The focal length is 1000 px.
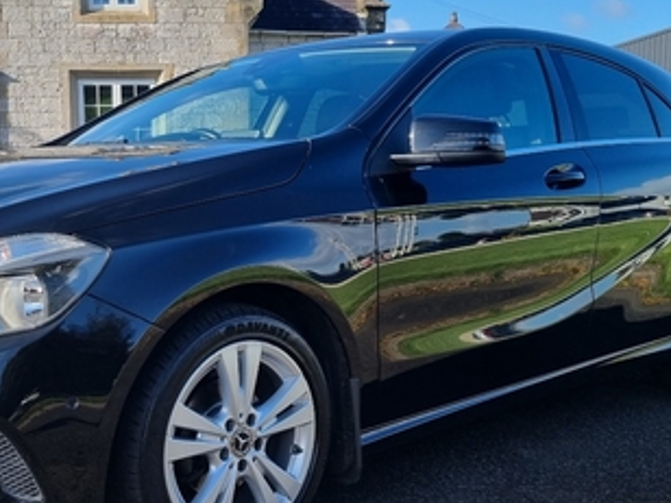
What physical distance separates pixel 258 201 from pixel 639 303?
2.17m

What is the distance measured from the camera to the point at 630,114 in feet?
15.1

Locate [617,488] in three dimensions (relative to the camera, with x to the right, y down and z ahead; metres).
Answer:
(0.98, 0.83, 3.57)

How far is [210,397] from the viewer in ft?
8.92

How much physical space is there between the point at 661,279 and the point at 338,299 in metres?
2.05

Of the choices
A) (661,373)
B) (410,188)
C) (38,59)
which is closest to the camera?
(410,188)

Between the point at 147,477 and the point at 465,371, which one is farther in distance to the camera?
the point at 465,371

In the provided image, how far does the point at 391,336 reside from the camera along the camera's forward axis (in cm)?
315

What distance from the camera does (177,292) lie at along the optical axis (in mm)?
2531

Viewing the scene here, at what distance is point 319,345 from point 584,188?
4.92ft

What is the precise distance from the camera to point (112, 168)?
9.43 ft

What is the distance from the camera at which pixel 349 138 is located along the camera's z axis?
10.5ft

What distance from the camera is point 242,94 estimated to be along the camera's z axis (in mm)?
3887

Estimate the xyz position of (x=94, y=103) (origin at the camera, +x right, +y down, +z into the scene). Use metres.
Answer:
(-5.67, -3.50, 23.37)

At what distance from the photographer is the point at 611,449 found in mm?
4039

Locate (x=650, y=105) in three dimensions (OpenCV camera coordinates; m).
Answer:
(1.41, -0.65, 4.77)

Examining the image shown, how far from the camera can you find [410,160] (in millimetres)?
3208

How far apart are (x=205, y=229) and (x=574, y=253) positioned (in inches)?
69.6

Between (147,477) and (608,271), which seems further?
(608,271)

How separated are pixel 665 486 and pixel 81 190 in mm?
2312

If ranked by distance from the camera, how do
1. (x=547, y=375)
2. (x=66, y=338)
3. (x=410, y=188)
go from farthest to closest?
(x=547, y=375) → (x=410, y=188) → (x=66, y=338)

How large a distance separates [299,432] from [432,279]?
2.32ft

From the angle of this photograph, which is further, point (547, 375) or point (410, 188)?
point (547, 375)
